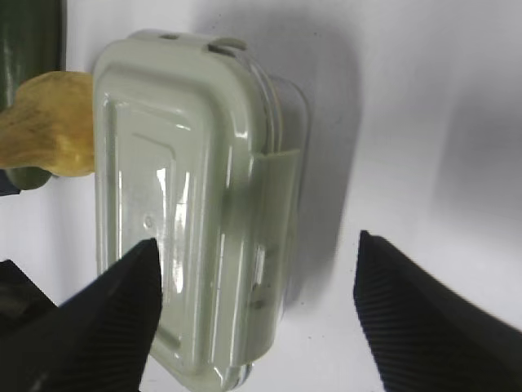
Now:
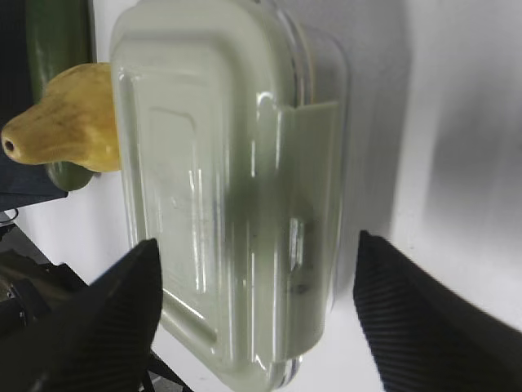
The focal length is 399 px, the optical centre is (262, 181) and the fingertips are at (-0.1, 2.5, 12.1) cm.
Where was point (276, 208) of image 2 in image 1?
[243, 236]
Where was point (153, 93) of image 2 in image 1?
[137, 121]
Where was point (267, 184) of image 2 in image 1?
[237, 215]
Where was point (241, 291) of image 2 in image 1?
[207, 305]
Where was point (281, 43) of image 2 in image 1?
[258, 100]
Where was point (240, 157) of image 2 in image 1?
[215, 190]
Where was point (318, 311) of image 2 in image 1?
[270, 324]
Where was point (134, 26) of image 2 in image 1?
[123, 58]
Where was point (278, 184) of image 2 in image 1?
[247, 216]
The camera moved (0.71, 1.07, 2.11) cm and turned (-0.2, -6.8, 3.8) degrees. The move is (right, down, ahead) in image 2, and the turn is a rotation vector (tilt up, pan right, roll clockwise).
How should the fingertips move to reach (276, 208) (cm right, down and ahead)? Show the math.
Same point in image 1: (243, 236)
Lens distortion: small
Without the rotation = (243, 236) rotated by (0.2, 6.8, -3.8) degrees = (294, 234)
Parallax in y = 234 − 208 = 26 px
Pixels from centre = 234 − 181 = 53 px
Depth = (focal length × move down − pixels from centre × move ahead) ÷ parallax = (399 × 1.07 − 53 × 2.11) ÷ 26 = (426.93 − 111.83) ÷ 26 = 315.1 ÷ 26 = 12.1 cm
Right of the camera = (x − centre x) × depth ÷ focal length = (276 − 262) × 12.1 ÷ 399 = 0.4 cm
Down from the camera = (y − centre y) × depth ÷ focal length = (208 − 181) × 12.1 ÷ 399 = 0.8 cm
From the fingertips = (right, down, depth) − fingertips = (0.4, 0.8, 12.1) − (-0.1, 2.5, 12.1) = (0.5, -1.7, 0.0) cm
Between the fingers? maybe
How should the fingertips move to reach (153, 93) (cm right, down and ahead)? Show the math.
Same point in image 1: (137, 121)
Lens distortion: small
Without the rotation = (137, 121) rotated by (0.2, 6.8, -3.8) degrees = (184, 128)
Parallax in y = 128 − 93 = 35 px
Pixels from centre = 128 − 181 = -53 px
Depth = (focal length × move down − pixels from centre × move ahead) ÷ parallax = (399 × 1.07 − (-53) × 2.11) ÷ 35 = (426.93 − (-111.83)) ÷ 35 = 538.76 ÷ 35 = 15.4 cm
Right of the camera = (x − centre x) × depth ÷ focal length = (153 − 262) × 15.4 ÷ 399 = -4.2 cm
Down from the camera = (y − centre y) × depth ÷ focal length = (93 − 181) × 15.4 ÷ 399 = -3.4 cm
From the fingertips = (right, down, depth) − fingertips = (-4.2, -3.4, 15.4) − (-0.1, 2.5, 12.1) = (-4.1, -5.9, 3.3) cm
Between the fingers? no
